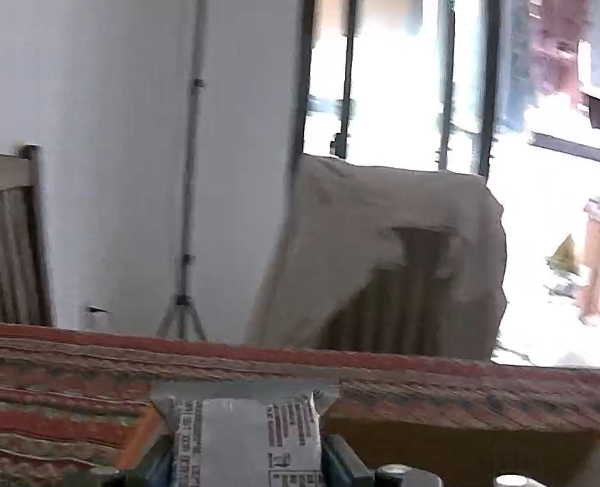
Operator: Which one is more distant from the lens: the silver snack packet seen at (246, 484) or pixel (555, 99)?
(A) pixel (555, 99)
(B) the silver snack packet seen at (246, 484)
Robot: A
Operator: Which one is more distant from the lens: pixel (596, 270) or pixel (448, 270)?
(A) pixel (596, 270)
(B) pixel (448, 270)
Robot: A
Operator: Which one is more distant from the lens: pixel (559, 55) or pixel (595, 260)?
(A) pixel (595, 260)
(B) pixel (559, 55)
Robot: A
